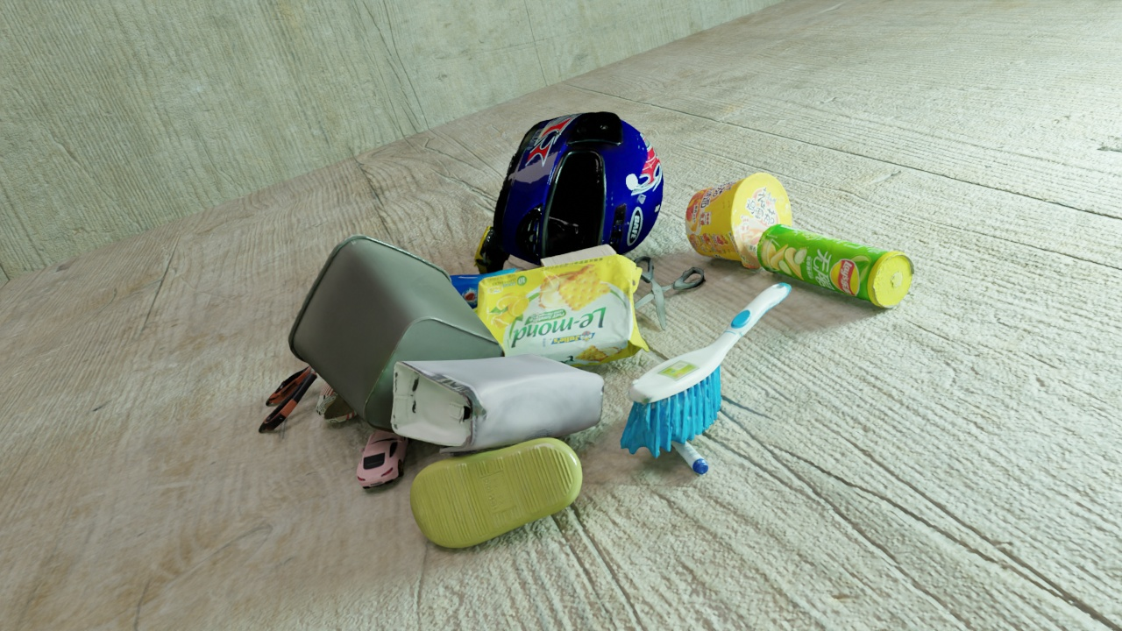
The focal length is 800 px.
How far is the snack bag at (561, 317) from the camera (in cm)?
110.5
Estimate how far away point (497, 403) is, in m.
0.85
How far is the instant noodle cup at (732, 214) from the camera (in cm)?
122.1
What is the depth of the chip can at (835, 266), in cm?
107.3
